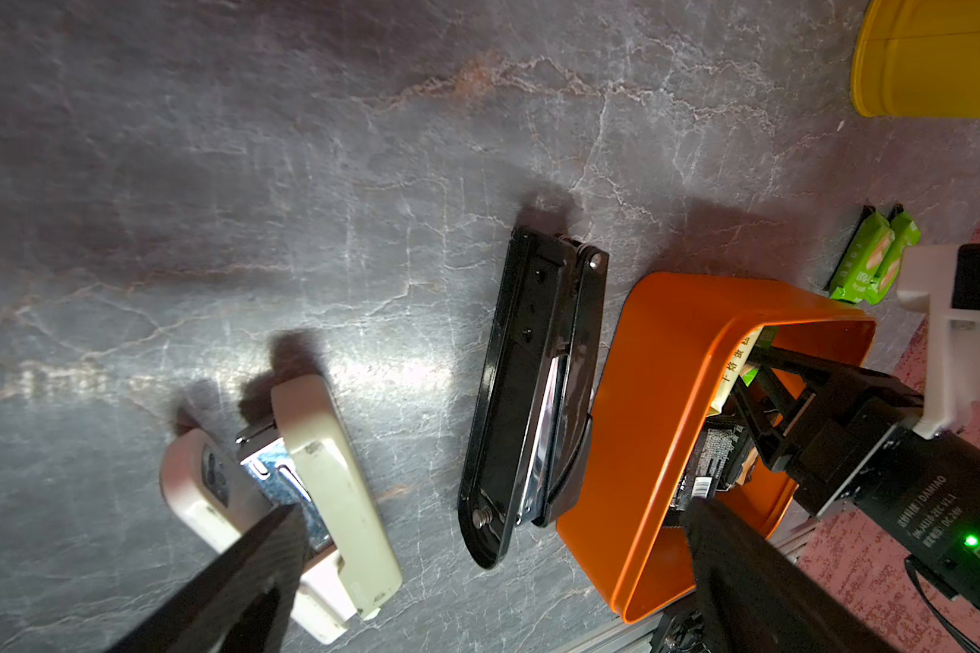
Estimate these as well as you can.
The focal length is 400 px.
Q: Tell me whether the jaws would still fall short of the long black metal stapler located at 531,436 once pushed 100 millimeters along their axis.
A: no
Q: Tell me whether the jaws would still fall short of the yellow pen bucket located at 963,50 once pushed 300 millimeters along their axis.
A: no
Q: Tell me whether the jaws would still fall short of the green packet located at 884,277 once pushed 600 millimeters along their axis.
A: no
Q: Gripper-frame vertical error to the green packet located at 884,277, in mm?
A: The TCP, moving up or down in the gripper's own frame to center on the green packet located at 884,277, needs to go 64 millimeters down.
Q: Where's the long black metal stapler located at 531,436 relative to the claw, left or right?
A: Pretty sure it's right.
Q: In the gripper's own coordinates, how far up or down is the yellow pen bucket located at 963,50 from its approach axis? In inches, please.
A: In the end effector's frame, the vertical correction needed to align with the yellow pen bucket located at 963,50 is 3.9 inches up.
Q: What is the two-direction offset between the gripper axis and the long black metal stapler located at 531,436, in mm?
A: Move 14 millimeters to the right and 40 millimeters down.
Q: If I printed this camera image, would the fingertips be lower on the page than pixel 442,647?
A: No.
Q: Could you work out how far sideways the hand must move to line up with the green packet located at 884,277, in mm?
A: Just about 354 millimeters to the right.
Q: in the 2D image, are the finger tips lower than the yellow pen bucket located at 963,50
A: Yes.
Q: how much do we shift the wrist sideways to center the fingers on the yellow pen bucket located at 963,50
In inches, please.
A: Roughly 9.5 inches to the right.
